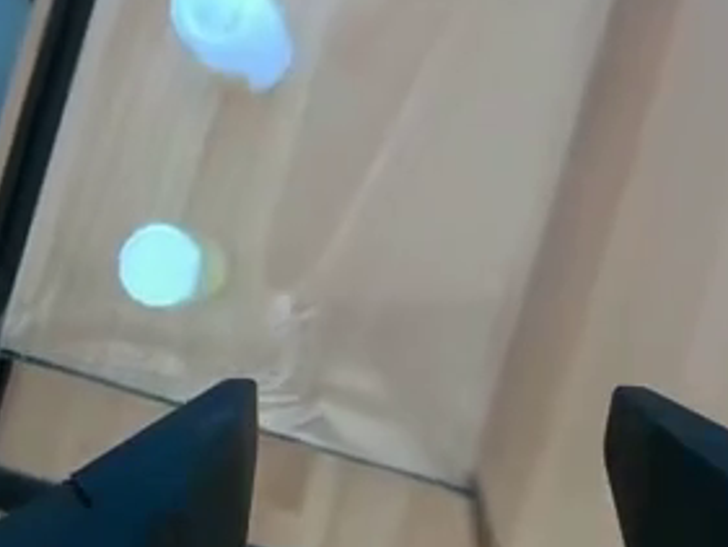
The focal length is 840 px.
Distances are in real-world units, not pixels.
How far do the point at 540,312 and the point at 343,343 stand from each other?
0.313 feet

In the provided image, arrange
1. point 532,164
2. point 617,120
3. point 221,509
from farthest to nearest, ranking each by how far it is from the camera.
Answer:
1. point 617,120
2. point 532,164
3. point 221,509

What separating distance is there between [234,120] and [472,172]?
95 mm

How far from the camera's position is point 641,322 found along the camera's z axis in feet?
1.206

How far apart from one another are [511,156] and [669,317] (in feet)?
0.356

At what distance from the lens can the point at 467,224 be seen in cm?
32.6

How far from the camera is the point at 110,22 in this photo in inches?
13.01

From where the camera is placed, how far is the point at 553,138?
324 mm

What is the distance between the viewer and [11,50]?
4.150 ft

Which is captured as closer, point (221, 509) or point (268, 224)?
point (221, 509)

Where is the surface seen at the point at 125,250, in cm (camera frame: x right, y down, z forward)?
(-7.7, -0.8, 27.1)

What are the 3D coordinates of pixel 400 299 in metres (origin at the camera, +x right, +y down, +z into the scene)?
(0.014, 0.010, 0.327)

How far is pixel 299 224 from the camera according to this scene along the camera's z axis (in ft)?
1.080

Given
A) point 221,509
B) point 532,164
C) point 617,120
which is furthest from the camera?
point 617,120

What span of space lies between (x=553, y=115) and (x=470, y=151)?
0.035 meters

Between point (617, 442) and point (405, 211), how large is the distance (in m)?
0.229

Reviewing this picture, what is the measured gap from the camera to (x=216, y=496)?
8.2 centimetres

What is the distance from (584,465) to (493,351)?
0.084m

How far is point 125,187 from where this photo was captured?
332mm

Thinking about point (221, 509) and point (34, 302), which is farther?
point (34, 302)

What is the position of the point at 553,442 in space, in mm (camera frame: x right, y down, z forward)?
(83, 74, 370)

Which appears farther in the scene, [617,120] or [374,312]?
[617,120]

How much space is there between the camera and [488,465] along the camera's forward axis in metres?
0.372
